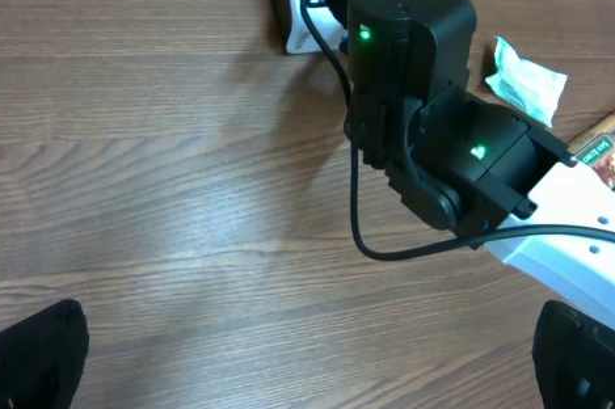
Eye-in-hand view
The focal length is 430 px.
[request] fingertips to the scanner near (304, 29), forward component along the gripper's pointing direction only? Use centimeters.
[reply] about 40.8 centimeters
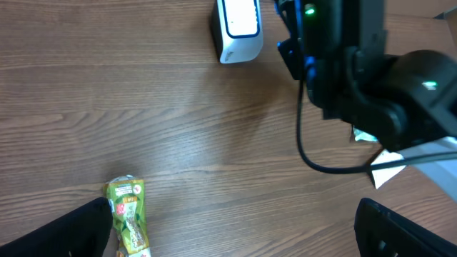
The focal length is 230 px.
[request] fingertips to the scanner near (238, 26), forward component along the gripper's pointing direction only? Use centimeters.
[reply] about 42.1 centimeters
